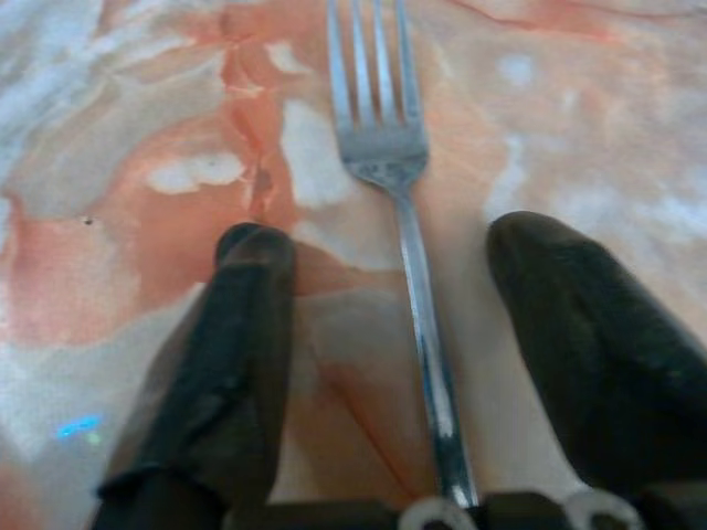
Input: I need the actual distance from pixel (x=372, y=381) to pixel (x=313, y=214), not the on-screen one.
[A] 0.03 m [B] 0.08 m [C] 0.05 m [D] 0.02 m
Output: [C] 0.05 m
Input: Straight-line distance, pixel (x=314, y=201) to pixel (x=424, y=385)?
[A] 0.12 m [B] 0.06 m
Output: [B] 0.06 m
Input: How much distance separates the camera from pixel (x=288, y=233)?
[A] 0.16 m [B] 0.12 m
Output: [B] 0.12 m
